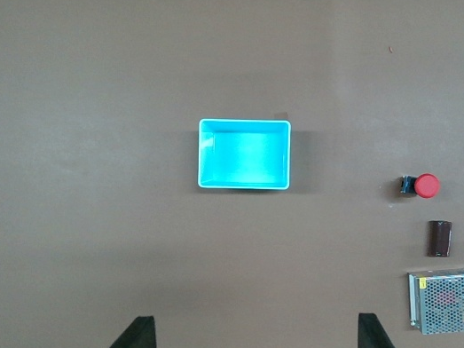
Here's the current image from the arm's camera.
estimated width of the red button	0.039 meters
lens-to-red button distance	0.528 meters
